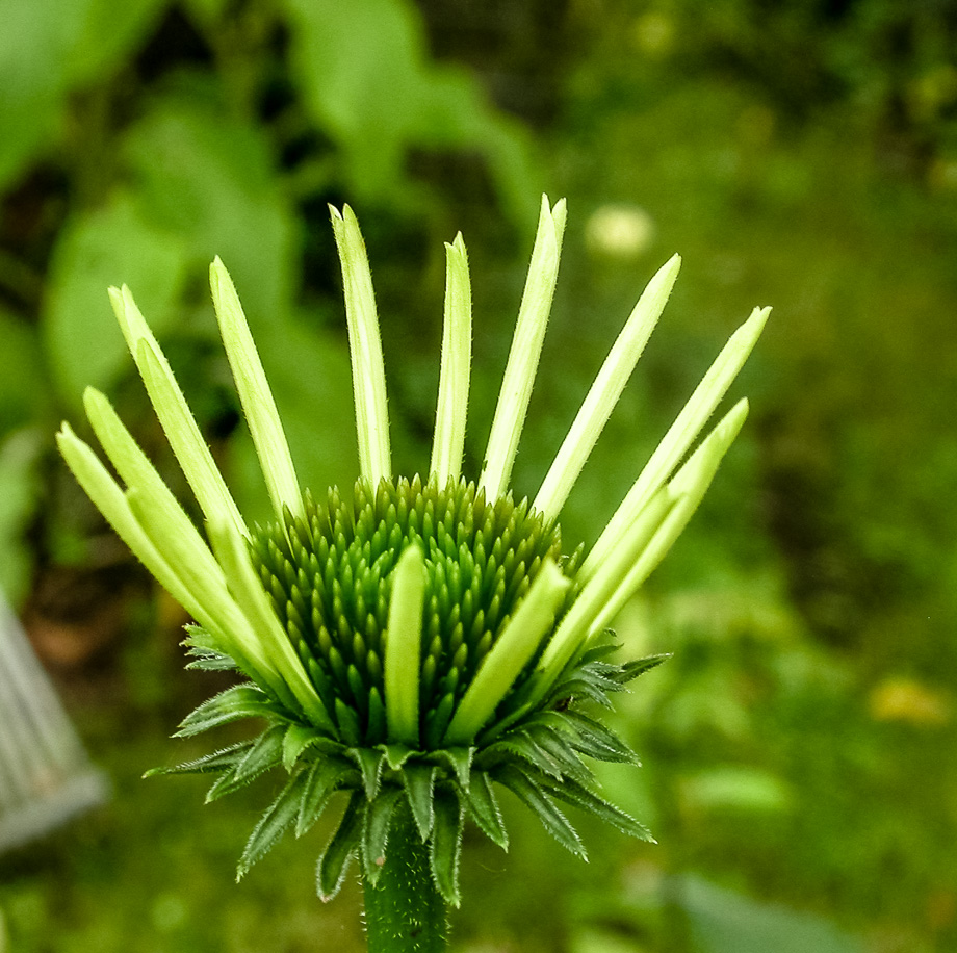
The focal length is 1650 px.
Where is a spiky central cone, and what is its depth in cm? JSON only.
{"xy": [358, 592], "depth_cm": 12.8}
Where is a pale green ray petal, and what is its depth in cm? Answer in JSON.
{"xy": [524, 352], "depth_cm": 13.4}
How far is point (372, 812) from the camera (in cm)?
11.8
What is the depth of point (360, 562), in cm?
13.1
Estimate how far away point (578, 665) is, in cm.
12.5
